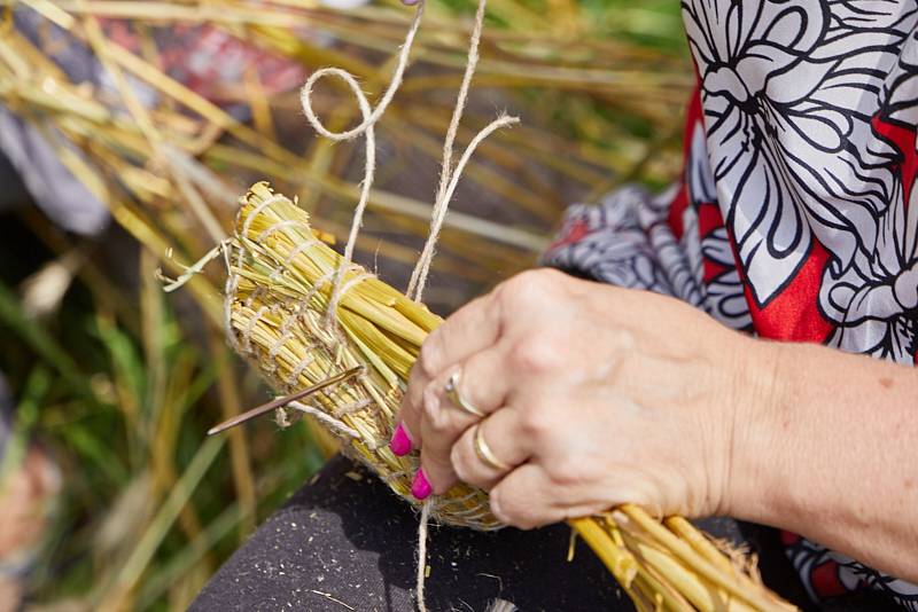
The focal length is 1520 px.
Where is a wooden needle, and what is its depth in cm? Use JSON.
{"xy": [284, 400], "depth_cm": 47.4}
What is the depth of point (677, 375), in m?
0.420
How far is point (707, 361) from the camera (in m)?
0.423
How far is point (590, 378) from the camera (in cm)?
41.4
